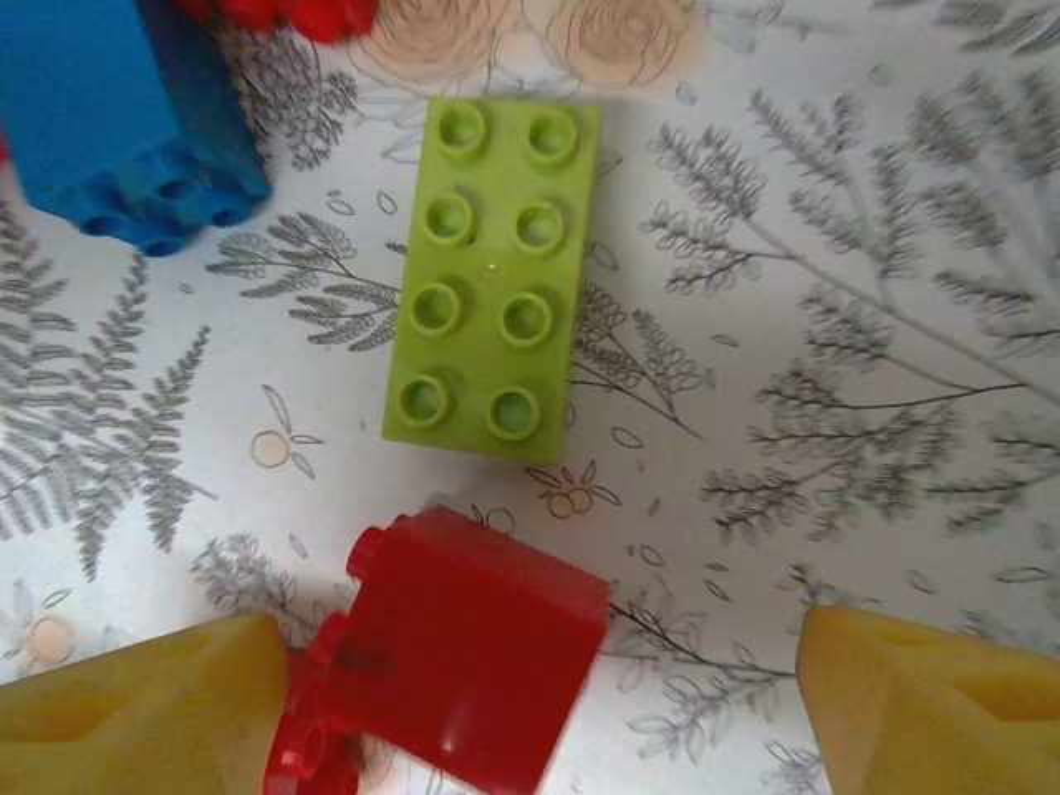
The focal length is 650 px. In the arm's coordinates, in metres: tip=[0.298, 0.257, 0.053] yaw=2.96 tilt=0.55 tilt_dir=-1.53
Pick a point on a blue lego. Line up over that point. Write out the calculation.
Blue lego: at (123, 123)
Where the gripper would land: (548, 631)
Gap right in the image ≈ -0.073 m
Gap up in the image ≈ 0.086 m
Image right, in the arm's axes = (cos(yaw), sin(yaw)) = (cos(2.96), sin(2.96)) = (-0.984, 0.181)
Image up, in the arm's axes = (-sin(yaw), cos(yaw)) = (-0.181, -0.984)
Move = gap right × image right + gap up × image up = -0.073 × (-0.984, 0.181) + 0.086 × (-0.181, -0.984) = (0.056, -0.098) m
Target = tip + move = (0.298, 0.257) + (0.056, -0.098) = (0.354, 0.159) m
Length of the move = √(0.056² + (-0.098)²) = 0.113 m
Lined up before moving (within 0.02 m)? 0.113 ≥ 0.02, so no
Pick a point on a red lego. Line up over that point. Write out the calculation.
Red lego: at (457, 658)
Where the gripper would land: (548, 631)
Gap right in the image ≈ -0.015 m
Gap up in the image ≈ -0.004 m
Image right, in the arm's axes = (cos(yaw), sin(yaw)) = (cos(2.96), sin(2.96)) = (-0.984, 0.181)
Image up, in the arm's axes = (-sin(yaw), cos(yaw)) = (-0.181, -0.984)
Move = gap right × image right + gap up × image up = -0.015 × (-0.984, 0.181) + (-0.004) × (-0.181, -0.984) = (0.015, 0.001) m
Target = tip + move = (0.298, 0.257) + (0.015, 0.001) = (0.313, 0.258) m
Length of the move = √(0.015² + 0.001²) = 0.015 m
Lined up before moving (within 0.02 m)? 0.015 < 0.02, so yes
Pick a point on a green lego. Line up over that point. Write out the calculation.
Green lego: at (499, 236)
Where the gripper would land: (548, 631)
Gap right in the image ≈ -0.009 m
Gap up in the image ≈ 0.066 m
Image right, in the arm's axes = (cos(yaw), sin(yaw)) = (cos(2.96), sin(2.96)) = (-0.984, 0.181)
Image up, in the arm's axes = (-sin(yaw), cos(yaw)) = (-0.181, -0.984)
Move = gap right × image right + gap up × image up = -0.009 × (-0.984, 0.181) + 0.066 × (-0.181, -0.984) = (-0.003, -0.067) m
Target = tip + move = (0.298, 0.257) + (-0.003, -0.067) = (0.295, 0.190) m
Length of the move = √((-0.003)² + (-0.067)²) = 0.067 m
Lined up before moving (within 0.02 m)? 0.067 ≥ 0.02, so no
